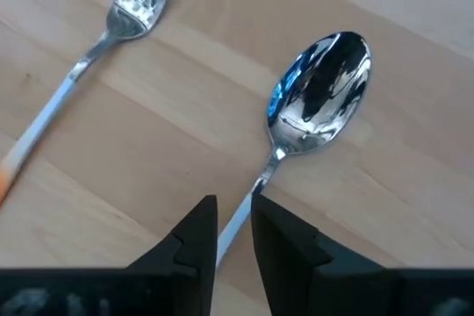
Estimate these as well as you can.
Input: Please estimate how far the orange-handled fork at x=54, y=104 lies ahead of the gripper tips along its pointing axis. I need it in cm.
Output: 3.8 cm
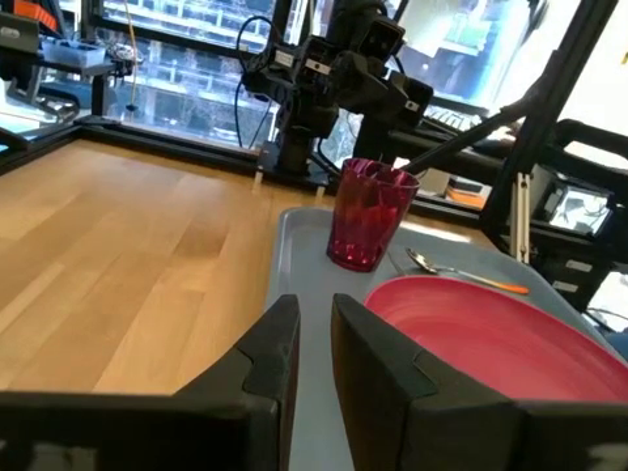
Input: Please estimate how far the plate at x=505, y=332 lies ahead of the gripper tips along its pointing axis. I need it in cm.
Output: 27.4 cm
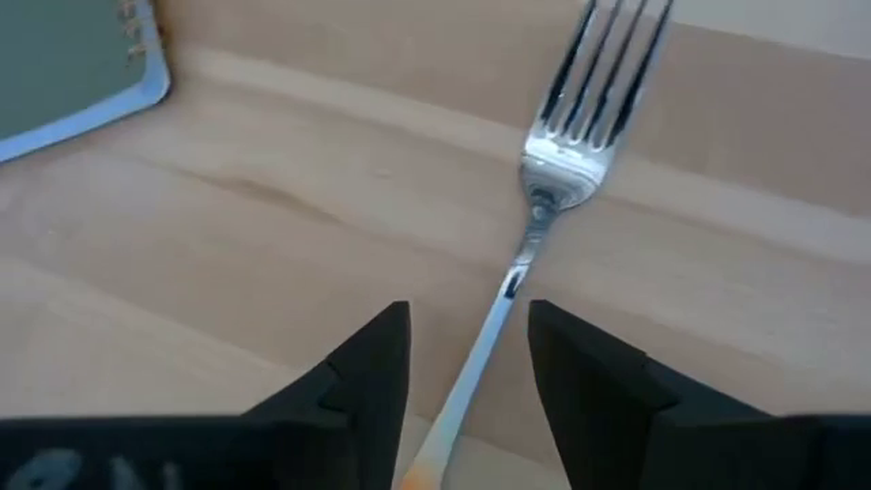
Input: Please estimate how far the fork at x=546, y=204 lies ahead of the gripper tips along its pointing axis. I need it in cm.
Output: 2.8 cm
